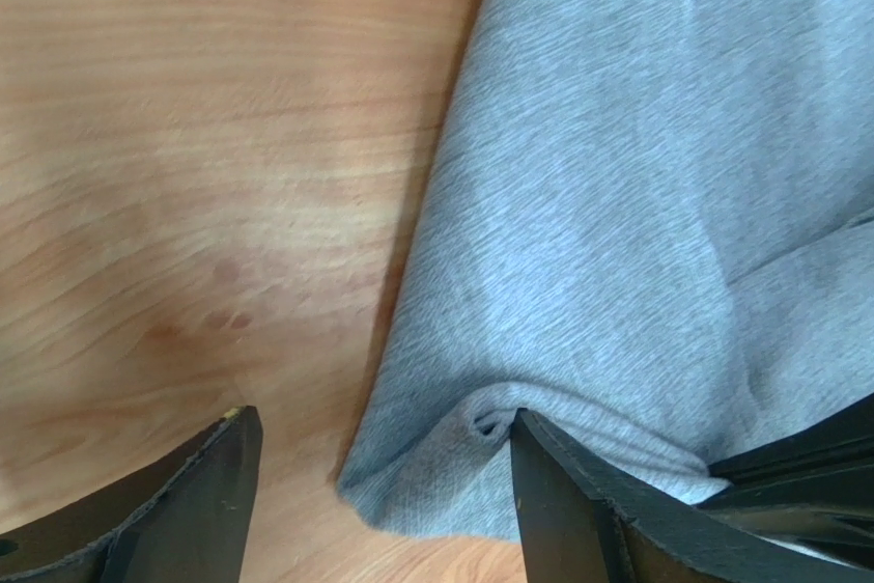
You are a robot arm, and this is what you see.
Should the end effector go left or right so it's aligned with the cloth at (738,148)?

right

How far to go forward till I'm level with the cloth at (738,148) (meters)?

approximately 0.087 meters

